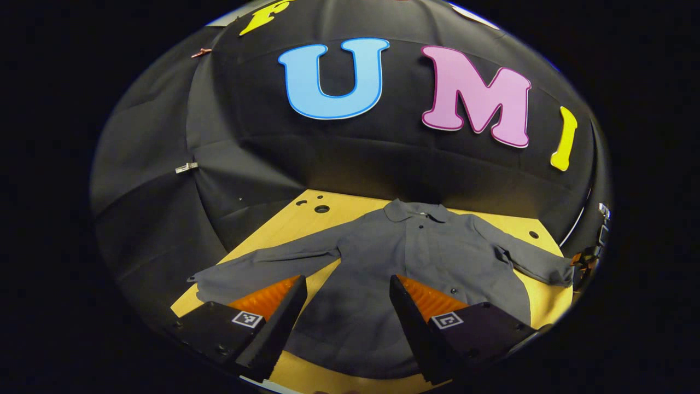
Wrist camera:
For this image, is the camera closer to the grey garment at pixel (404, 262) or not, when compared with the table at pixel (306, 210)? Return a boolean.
true

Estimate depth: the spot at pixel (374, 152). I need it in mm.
512mm

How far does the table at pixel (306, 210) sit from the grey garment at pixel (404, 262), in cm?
40.1cm

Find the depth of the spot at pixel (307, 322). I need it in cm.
22.3cm

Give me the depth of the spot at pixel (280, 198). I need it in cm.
77.1cm

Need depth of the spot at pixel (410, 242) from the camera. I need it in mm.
433mm

